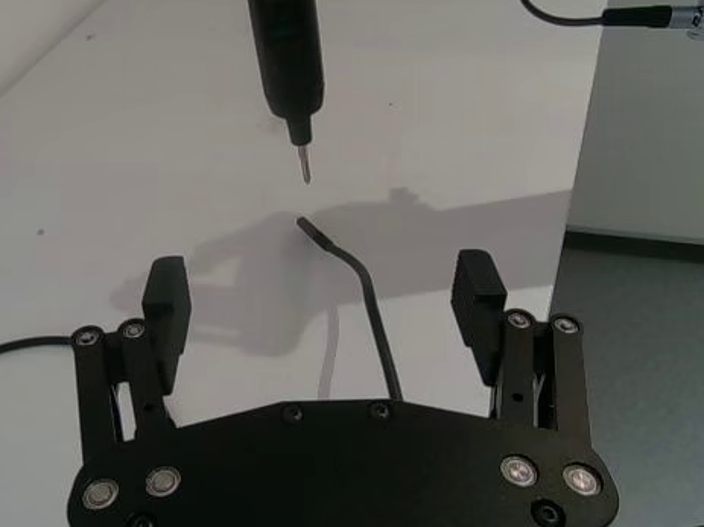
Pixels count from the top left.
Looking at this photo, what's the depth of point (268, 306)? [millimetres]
Depth: 344 mm.
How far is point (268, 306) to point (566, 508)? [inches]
10.1 in or so.
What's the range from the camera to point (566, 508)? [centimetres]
It's 10.3 cm away.
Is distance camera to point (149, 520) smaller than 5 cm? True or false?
false
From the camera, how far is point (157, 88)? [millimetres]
It's 494 mm away.
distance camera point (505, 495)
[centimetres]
Maybe 10.4 cm.
